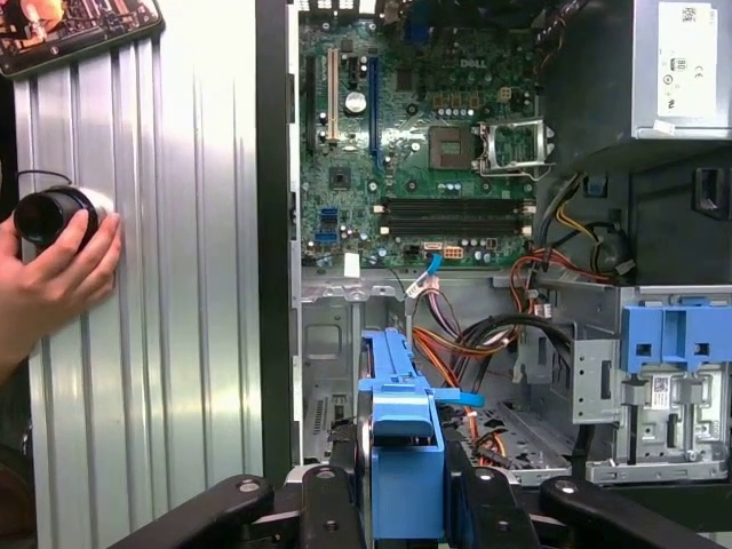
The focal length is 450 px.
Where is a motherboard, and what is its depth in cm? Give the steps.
Pixel: (397, 191)
Edges: (416, 265), (418, 44)
Apparent span = sqrt((418 - 416)**2 + (265 - 44)**2) = 221 px
Real span ~ 21.9 cm
Depth = focal length * real span / apparent span = 450 * 21.9 / 221 = 44.6 cm
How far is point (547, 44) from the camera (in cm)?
44.0
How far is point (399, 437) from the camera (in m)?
0.132
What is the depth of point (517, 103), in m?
0.451
